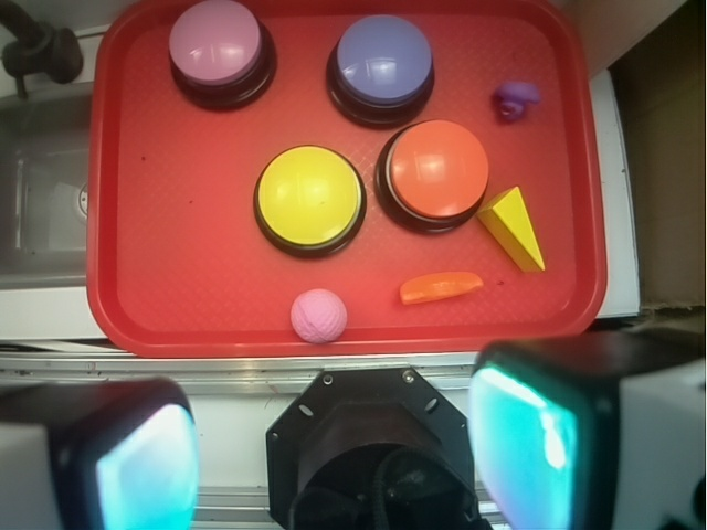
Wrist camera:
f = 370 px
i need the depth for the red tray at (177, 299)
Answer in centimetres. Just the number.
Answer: 28.5
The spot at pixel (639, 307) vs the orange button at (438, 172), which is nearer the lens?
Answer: orange button at (438, 172)
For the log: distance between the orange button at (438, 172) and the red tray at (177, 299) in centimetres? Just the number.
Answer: 22.0
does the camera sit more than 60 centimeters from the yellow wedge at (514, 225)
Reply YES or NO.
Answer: NO
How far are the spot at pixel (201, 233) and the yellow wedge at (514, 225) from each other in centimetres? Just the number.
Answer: 23.9
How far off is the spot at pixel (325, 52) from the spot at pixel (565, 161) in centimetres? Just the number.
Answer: 22.2
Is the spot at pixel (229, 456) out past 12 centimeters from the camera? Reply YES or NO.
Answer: YES
